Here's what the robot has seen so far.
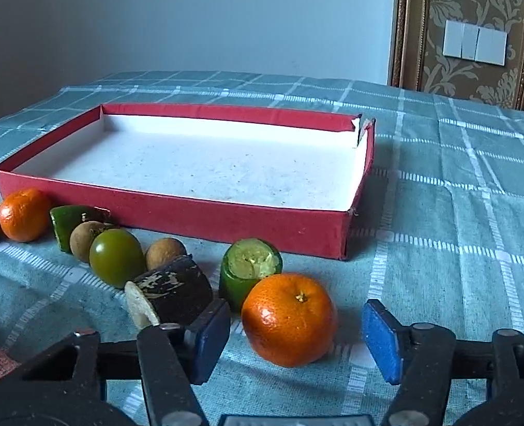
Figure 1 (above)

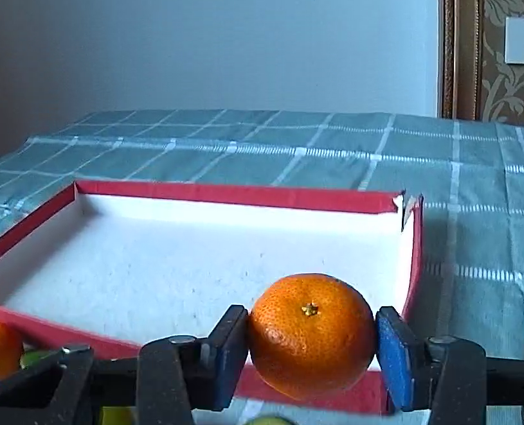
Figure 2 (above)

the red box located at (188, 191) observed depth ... 0.424 m.
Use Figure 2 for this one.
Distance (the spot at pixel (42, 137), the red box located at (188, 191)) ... 0.453 m.
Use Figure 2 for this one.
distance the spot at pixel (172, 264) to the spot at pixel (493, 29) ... 0.732 m.
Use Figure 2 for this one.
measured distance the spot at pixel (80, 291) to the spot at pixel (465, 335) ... 0.271 m.
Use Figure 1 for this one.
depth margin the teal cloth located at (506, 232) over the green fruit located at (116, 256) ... 0.052 m.
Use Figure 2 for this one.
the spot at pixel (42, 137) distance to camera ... 0.742 m.
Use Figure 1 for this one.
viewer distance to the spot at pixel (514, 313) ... 0.186 m.
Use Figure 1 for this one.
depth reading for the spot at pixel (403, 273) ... 0.224 m.
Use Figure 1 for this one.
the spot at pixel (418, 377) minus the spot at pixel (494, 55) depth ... -0.703 m.
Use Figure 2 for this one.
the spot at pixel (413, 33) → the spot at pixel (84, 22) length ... 0.685 m.
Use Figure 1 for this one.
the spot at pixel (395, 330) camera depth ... 0.094 m.
